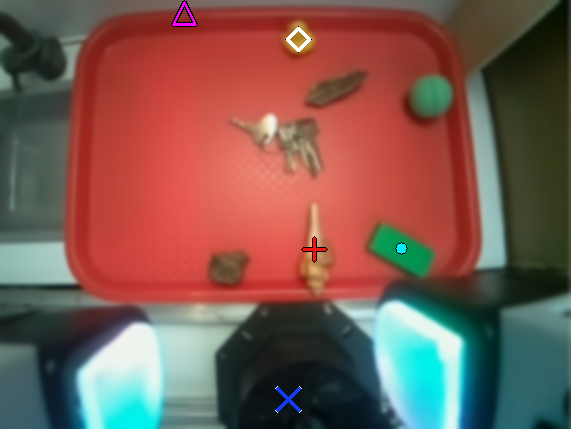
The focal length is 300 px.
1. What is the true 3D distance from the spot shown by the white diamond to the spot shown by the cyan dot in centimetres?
23.6 cm.
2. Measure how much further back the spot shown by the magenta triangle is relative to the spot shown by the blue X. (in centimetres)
10.1 cm.
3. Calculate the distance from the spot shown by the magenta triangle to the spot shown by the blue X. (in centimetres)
37.1 cm.
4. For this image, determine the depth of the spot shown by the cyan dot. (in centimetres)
28.1 cm.
